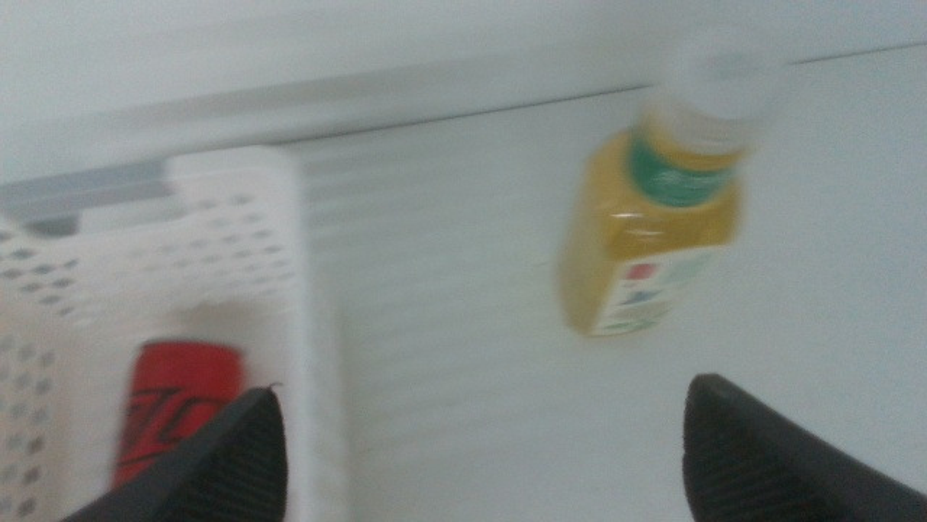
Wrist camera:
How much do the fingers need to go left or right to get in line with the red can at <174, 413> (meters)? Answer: 0.137 m to the left
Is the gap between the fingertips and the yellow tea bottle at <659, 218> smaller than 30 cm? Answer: yes
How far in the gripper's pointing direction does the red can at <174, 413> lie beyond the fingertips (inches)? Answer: about 6.2 in
